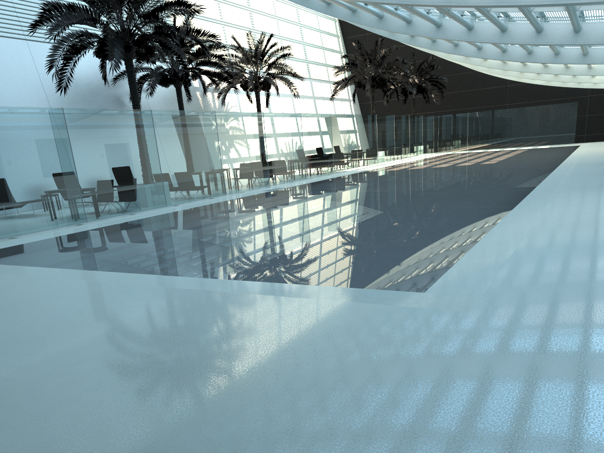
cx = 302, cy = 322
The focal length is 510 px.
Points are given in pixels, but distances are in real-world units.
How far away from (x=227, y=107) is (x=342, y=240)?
22659 millimetres

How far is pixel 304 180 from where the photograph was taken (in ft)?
70.7

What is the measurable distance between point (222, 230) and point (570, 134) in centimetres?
3340

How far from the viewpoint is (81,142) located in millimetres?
12439

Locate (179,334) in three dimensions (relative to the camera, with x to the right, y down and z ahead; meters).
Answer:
(-1.01, 0.10, 4.25)

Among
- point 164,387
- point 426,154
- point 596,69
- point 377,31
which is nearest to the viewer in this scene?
point 164,387

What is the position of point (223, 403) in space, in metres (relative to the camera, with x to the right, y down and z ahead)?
(-0.46, 0.48, 3.02)

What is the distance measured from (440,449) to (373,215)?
834 cm

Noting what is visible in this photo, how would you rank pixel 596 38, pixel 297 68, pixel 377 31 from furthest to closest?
pixel 297 68 → pixel 377 31 → pixel 596 38

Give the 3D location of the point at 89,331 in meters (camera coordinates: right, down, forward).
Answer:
(-1.87, 0.08, 4.51)

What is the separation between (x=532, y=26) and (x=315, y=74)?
2447 centimetres

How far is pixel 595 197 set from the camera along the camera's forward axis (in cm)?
982

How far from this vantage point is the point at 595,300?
422cm

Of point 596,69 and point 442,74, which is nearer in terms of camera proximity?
point 596,69

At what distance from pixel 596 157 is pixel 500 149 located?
16852mm

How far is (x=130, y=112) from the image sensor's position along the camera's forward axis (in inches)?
536

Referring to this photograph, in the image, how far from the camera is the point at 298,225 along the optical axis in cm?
985

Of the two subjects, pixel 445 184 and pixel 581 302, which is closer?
pixel 581 302

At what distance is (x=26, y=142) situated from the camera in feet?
36.9

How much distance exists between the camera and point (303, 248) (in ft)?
25.0

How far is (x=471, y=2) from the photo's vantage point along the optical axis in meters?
9.75

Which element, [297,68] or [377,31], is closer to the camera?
[377,31]

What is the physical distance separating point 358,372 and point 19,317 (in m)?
3.69
